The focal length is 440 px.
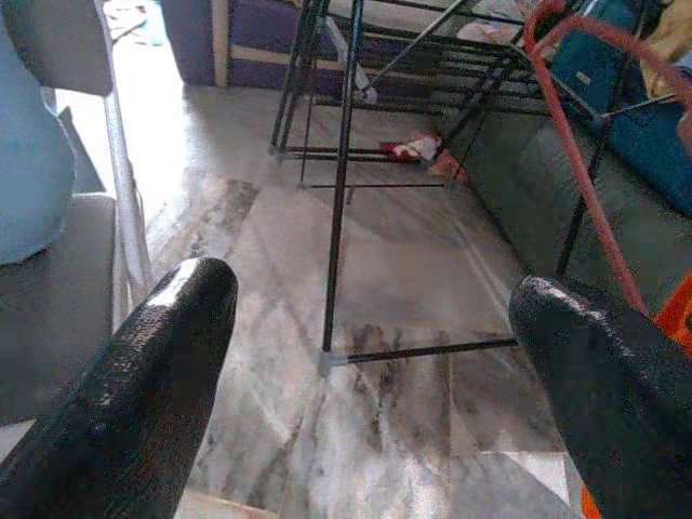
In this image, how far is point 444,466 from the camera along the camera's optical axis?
2.847 ft

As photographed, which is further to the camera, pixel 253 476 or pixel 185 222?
pixel 185 222

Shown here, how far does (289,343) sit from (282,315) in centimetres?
7.8

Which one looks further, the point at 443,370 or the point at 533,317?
the point at 443,370

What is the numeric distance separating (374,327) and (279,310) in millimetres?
230

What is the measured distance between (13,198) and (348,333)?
0.71 meters

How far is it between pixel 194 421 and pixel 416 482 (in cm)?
86.7

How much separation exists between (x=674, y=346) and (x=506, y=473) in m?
0.95

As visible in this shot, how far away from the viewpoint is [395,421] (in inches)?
35.81

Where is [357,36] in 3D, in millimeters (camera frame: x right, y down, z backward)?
(11, -362, -716)

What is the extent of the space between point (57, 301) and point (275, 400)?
0.48 metres

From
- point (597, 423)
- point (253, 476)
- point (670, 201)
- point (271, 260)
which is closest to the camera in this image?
point (597, 423)

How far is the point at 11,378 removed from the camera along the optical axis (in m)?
0.43

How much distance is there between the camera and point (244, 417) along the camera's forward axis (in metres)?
0.85

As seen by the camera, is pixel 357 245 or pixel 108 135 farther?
pixel 357 245

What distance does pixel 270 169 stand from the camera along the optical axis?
4.620ft

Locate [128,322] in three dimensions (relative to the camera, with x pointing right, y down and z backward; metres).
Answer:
(-0.037, 0.010, -0.072)

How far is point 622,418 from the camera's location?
0.07m

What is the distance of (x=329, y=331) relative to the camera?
893 mm

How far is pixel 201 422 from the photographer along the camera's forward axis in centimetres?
8.4

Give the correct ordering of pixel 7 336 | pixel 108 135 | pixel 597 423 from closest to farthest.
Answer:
1. pixel 597 423
2. pixel 7 336
3. pixel 108 135

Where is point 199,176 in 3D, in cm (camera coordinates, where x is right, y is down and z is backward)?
(-45.1, -24.5, -131.3)

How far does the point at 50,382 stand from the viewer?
1.428ft
